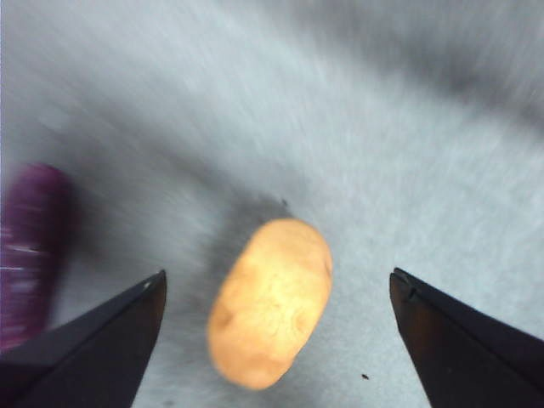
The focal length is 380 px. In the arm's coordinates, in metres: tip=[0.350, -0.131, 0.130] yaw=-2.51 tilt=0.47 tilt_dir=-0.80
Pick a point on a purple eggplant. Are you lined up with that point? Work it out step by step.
Purple eggplant: pixel (30, 246)
Going straight down, the gripper lands at: (287, 271)
Error right in the image ≈ -0.150 m
Error up in the image ≈ 0.015 m
Image right, in the arm's axes = (cos(yaw), sin(yaw)) = (cos(-2.51), sin(-2.51)) = (-0.807, -0.590)
Image up, in the arm's axes = (-sin(yaw), cos(yaw)) = (0.590, -0.807)
Move = error right * image right + error up * image up = -0.150 * (-0.807, -0.590) + 0.015 * (0.590, -0.807) = (0.130, 0.076) m
Goal = tip + move = (0.350, -0.131) + (0.130, 0.076) = (0.480, -0.055) m
Distance to move = sqrt(0.130^2 + 0.076^2) = 0.151 m
Lined up (within 0.02 m)? 0.151 >= 0.02, so no
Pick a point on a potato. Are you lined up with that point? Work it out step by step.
Potato: pixel (270, 301)
Going straight down, the gripper lands at: (287, 271)
Error right in the image ≈ -0.008 m
Error up in the image ≈ -0.015 m
Image right, in the arm's axes = (cos(yaw), sin(yaw)) = (cos(-2.51), sin(-2.51)) = (-0.807, -0.590)
Image up, in the arm's axes = (-sin(yaw), cos(yaw)) = (0.590, -0.807)
Move = error right * image right + error up * image up = -0.008 * (-0.807, -0.590) + (-0.015) * (0.590, -0.807) = (-0.002, 0.017) m
Goal = tip + move = (0.350, -0.131) + (-0.002, 0.017) = (0.348, -0.114) m
Distance to move = sqrt((-0.002)^2 + 0.017^2) = 0.017 m
Lined up (within 0.02 m)? 0.017 < 0.02, so yes
